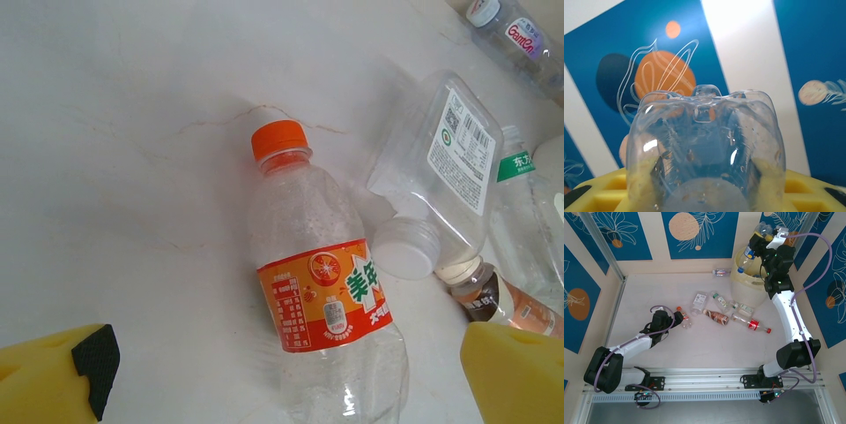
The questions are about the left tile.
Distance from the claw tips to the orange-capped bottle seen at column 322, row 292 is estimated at 57 mm.
